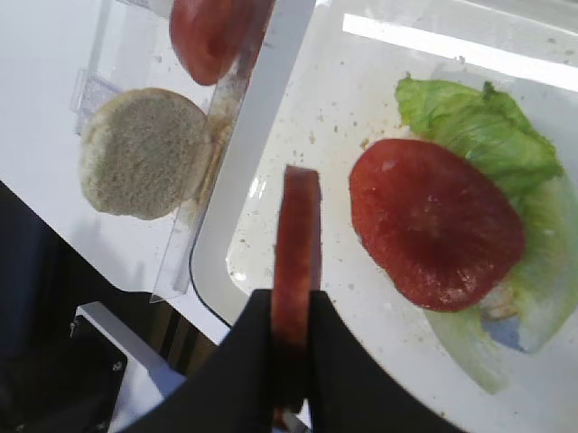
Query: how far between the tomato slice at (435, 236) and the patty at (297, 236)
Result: 104 millimetres
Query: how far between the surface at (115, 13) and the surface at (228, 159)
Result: 183 millimetres
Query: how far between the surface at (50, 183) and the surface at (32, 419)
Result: 204 millimetres
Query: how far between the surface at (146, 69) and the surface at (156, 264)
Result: 150 millimetres
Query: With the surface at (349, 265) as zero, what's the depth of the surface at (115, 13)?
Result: 104 millimetres
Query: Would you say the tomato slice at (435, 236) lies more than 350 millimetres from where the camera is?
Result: no
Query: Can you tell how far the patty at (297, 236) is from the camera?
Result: 100 millimetres
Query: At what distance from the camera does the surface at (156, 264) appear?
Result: 344 millimetres
